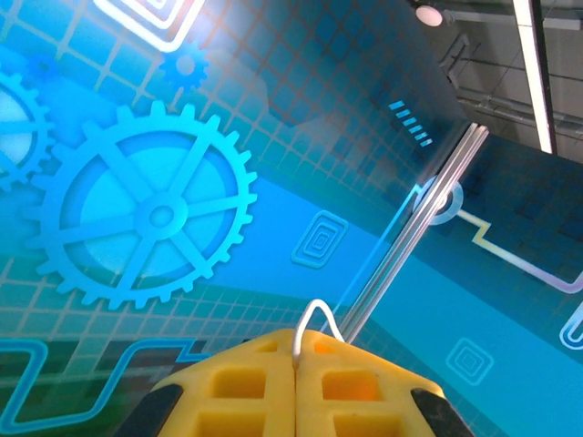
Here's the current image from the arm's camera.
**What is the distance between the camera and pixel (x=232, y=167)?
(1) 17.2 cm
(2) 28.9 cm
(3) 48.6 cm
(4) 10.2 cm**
3

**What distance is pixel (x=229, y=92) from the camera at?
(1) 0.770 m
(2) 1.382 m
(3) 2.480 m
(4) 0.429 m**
4

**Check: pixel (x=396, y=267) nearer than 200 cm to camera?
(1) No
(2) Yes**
2

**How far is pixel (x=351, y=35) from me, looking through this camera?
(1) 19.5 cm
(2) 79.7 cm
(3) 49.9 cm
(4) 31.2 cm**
3

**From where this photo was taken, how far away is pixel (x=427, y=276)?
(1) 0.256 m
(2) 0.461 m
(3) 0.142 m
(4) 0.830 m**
4

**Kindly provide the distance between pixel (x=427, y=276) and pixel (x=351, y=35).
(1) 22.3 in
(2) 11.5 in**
1

